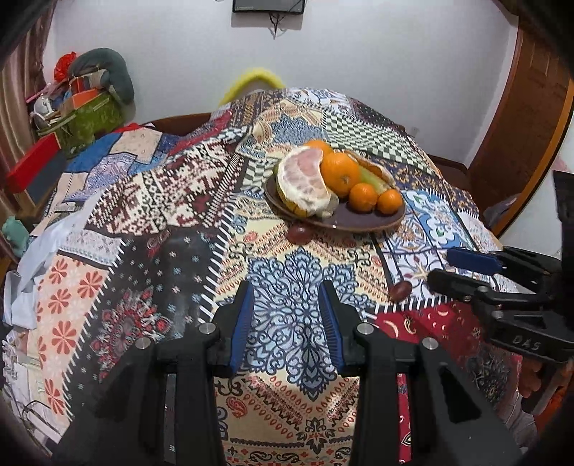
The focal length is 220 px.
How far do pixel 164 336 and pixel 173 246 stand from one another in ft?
0.29

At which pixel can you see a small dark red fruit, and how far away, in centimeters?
(300,234), 22.8 centimeters

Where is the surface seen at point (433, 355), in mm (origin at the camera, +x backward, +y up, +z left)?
(-55, -43, -51)

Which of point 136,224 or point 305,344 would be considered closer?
point 305,344

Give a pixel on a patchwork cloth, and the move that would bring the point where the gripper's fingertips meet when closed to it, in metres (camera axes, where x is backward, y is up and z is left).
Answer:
(161, 222), offset (-0.099, 0.044, 0.148)

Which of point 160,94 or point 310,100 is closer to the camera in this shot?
point 310,100

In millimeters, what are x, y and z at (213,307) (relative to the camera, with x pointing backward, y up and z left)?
(-161, -61, 59)

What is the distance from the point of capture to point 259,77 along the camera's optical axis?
112.5 cm

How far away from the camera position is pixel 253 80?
1130 millimetres

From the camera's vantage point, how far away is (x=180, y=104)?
3.893 ft

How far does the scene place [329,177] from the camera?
0.27m

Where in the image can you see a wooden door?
[520,108]

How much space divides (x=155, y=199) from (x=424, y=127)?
6.512ft

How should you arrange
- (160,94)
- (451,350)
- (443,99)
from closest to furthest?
1. (451,350)
2. (160,94)
3. (443,99)

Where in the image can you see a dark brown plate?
(359, 222)

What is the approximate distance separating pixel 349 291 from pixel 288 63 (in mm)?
1409

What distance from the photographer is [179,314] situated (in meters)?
0.15

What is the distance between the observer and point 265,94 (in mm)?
567

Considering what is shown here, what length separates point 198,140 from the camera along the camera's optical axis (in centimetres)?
46.2

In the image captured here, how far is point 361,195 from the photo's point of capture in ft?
0.84

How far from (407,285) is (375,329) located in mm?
144

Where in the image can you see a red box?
[32, 165]
